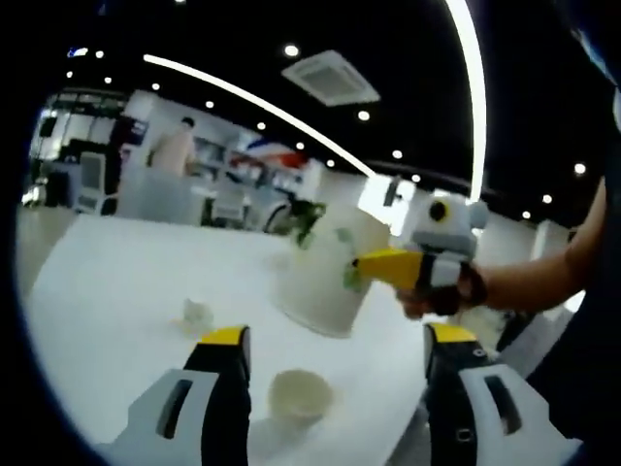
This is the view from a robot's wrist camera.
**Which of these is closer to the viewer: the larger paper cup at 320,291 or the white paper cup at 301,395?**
The larger paper cup.

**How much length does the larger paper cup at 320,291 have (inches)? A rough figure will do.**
About 3 inches.

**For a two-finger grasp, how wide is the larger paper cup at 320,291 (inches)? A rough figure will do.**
About 2 inches.

